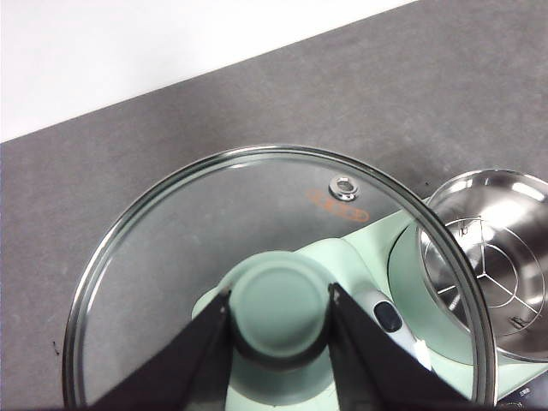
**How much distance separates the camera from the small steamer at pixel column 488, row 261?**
The small steamer at pixel column 488, row 261 sits about 39 cm away.

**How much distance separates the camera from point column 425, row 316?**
Point column 425, row 316 sits about 32 cm away.

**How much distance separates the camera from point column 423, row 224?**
Point column 423, row 224 sits about 17 cm away.

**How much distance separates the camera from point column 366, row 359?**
Point column 366, row 359 sits about 8 cm away.

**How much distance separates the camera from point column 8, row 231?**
Point column 8, row 231 sits about 45 cm away.

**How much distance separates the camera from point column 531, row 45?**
Point column 531, row 45 sits about 60 cm away.

